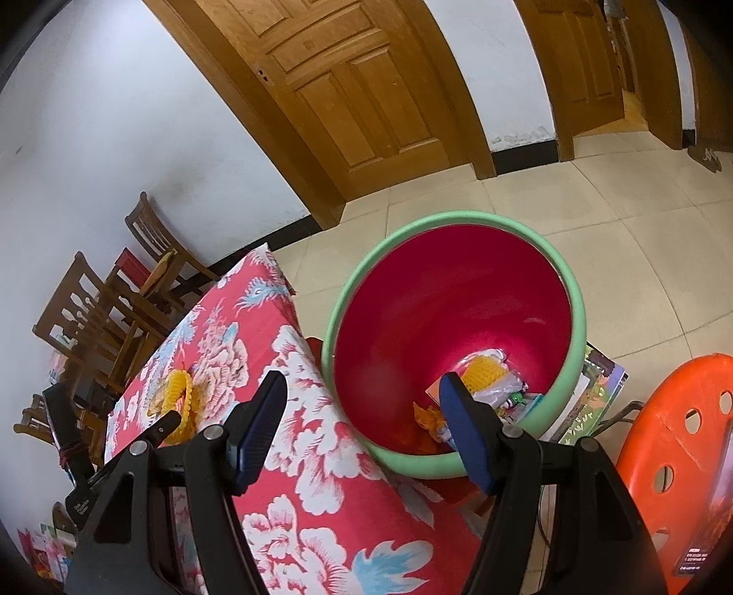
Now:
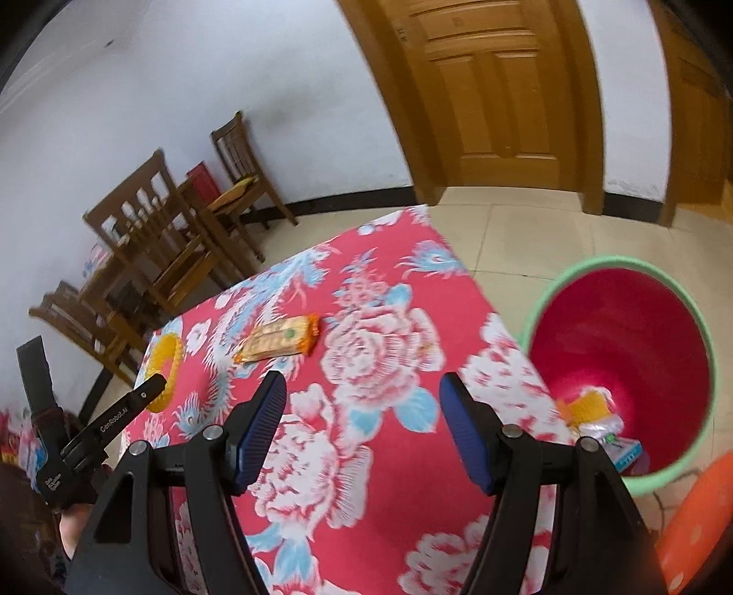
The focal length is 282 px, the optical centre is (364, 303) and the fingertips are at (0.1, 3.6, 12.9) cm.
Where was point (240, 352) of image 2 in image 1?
[149, 408]
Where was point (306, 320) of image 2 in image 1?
[180, 371]
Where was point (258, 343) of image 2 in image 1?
[156, 397]
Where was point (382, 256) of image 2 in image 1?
[226, 303]
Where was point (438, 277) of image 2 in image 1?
[255, 307]
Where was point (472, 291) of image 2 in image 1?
[275, 311]
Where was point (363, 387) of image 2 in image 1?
[208, 410]
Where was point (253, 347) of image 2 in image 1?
[155, 401]
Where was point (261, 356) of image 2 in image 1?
[160, 406]
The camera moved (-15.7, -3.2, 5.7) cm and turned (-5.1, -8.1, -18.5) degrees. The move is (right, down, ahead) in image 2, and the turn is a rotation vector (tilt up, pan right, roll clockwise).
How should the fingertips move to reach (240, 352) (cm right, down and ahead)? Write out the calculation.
Same point in image 1: (149, 408)
Lens distortion: too large to triangulate
Depth by eye ≈ 30.3 cm
Right of the camera ≈ -14.4 cm
Down from the camera ≈ 5.8 cm
Offset = (right, down, depth) − fingertips = (-14.4, 5.8, 30.3) − (0.1, 3.6, 12.9) = (-14.5, 2.2, 17.4) cm
Between the fingers? no
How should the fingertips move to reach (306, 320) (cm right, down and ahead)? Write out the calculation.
Same point in image 1: (180, 371)
Lens distortion: too large to triangulate
Depth by eye ≈ 28.9 cm
Right of the camera = (x − centre x) × depth / focal length = (306 − 364) × 28.9 / 282 = -5.9 cm
Down from the camera = (y − centre y) × depth / focal length = (320 − 303) × 28.9 / 282 = 1.7 cm
Offset = (right, down, depth) − fingertips = (-5.9, 1.7, 28.9) − (0.1, 3.6, 12.9) = (-6.0, -1.9, 16.0) cm
Between the fingers? no
